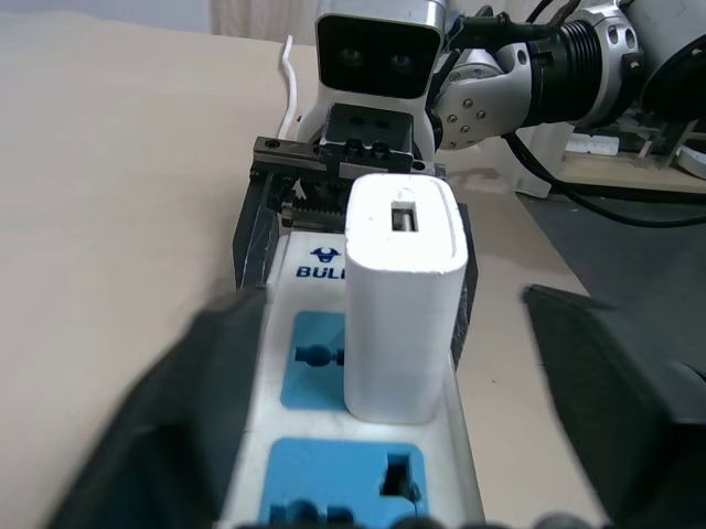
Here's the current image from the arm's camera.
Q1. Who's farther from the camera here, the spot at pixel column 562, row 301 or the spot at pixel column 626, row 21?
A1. spot at pixel column 626, row 21

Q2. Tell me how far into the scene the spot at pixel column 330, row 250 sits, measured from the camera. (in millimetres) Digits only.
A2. 144

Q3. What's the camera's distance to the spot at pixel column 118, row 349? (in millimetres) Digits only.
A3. 158

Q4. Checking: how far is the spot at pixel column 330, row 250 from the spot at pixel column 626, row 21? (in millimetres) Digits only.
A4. 215

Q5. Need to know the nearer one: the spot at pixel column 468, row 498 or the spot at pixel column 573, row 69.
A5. spot at pixel column 468, row 498

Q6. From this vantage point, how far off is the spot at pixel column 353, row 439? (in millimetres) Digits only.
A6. 97

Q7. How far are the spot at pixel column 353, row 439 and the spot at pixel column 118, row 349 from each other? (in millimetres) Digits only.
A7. 105

